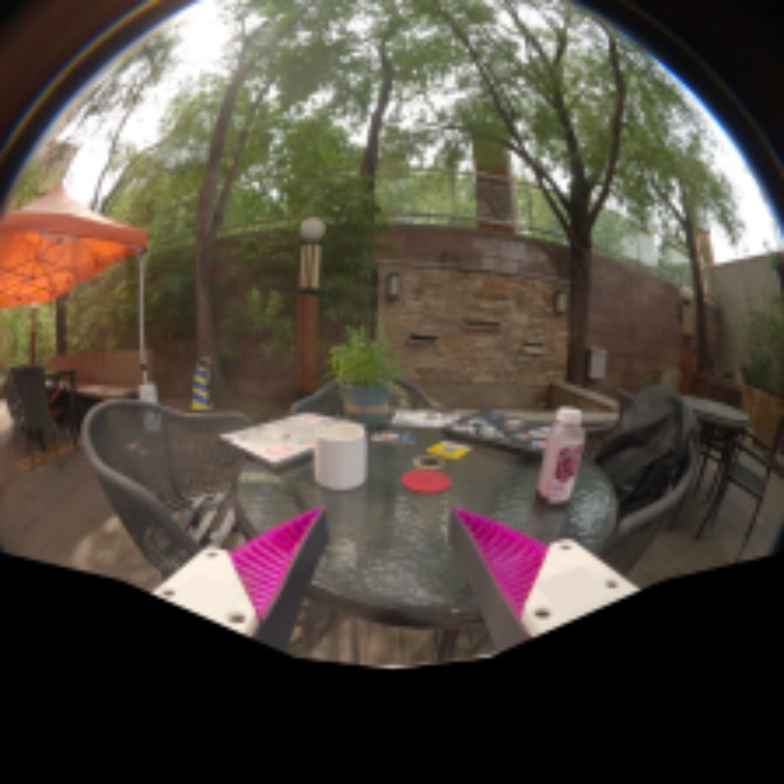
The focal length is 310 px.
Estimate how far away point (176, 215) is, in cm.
246.1
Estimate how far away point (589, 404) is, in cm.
264.5
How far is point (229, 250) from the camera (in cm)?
273.5
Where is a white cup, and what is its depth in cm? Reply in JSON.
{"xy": [341, 446], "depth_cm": 48.5}
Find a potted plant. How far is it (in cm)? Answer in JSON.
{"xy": [365, 369], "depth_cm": 83.5}
